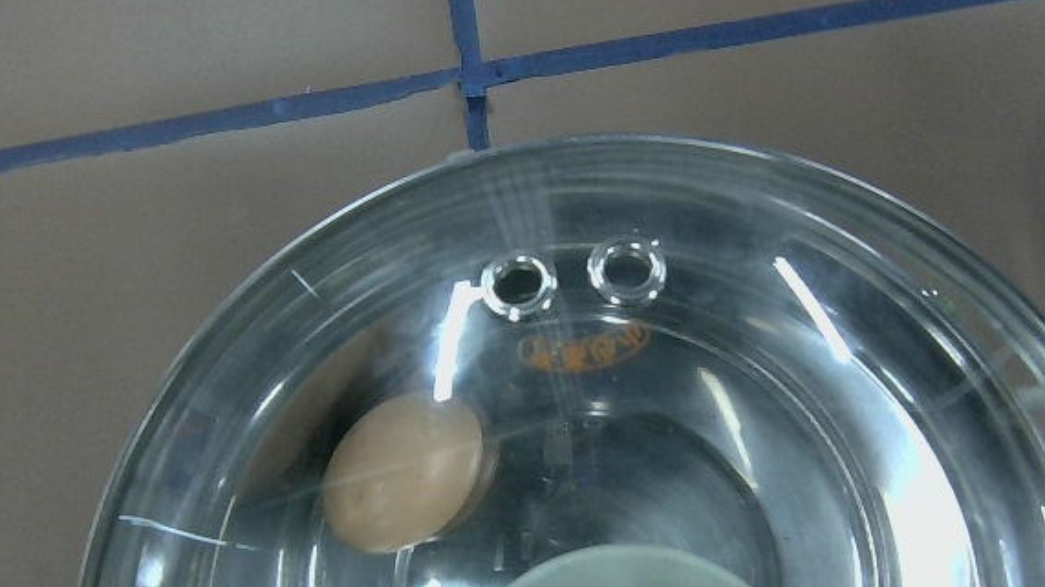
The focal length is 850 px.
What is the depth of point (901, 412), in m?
0.228
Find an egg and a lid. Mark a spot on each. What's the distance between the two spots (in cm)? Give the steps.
Egg: at (405, 474), depth ≈ 25.9 cm
Lid: at (853, 403), depth ≈ 23.8 cm
Difference across the image ≈ 13.1 cm
Depth difference = 25.9 - 23.8 = 2.1 cm
Total distance = sqrt(difference across the image^2 + depth difference^2) = sqrt(13.1^2 + 2.1^2) = 13.3 cm
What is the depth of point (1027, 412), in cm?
19.8
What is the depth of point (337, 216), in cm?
19.6
